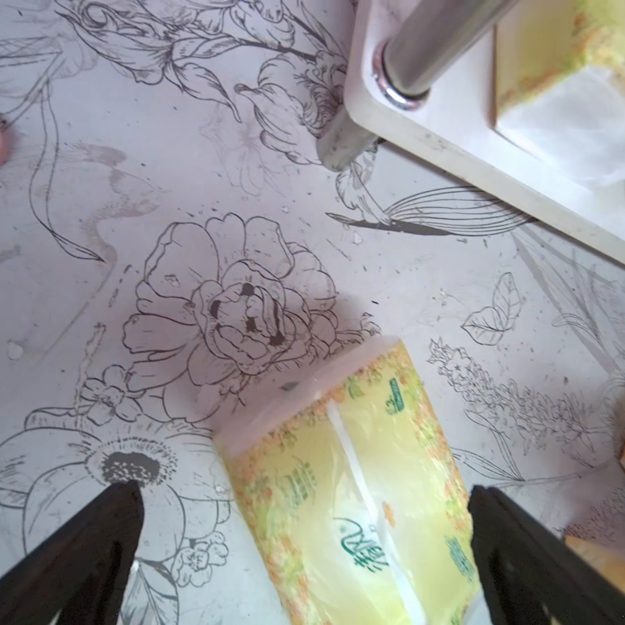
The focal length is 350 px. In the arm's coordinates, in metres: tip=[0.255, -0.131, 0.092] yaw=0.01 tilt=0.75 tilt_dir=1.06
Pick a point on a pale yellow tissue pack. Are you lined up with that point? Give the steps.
Pale yellow tissue pack: at (352, 496)
Where the gripper would land if lowered straight down: (264, 468)
Error right in the image ≈ 0.038 m
Error up in the image ≈ -0.014 m
Image right, in the arm's axes = (cos(yaw), sin(yaw)) = (cos(0.01), sin(0.01)) = (1.000, 0.010)
Image up, in the arm's axes = (-sin(yaw), cos(yaw)) = (-0.010, 1.000)
Move = error right × image right + error up × image up = 0.038 × (1.000, 0.010) + (-0.014) × (-0.010, 1.000) = (0.038, -0.014) m
Target = tip + move = (0.255, -0.131) + (0.038, -0.014) = (0.293, -0.145) m
Length of the move = √(0.038² + (-0.014)²) = 0.040 m
Lined up (within 0.02 m)? 0.040 ≥ 0.02, so no
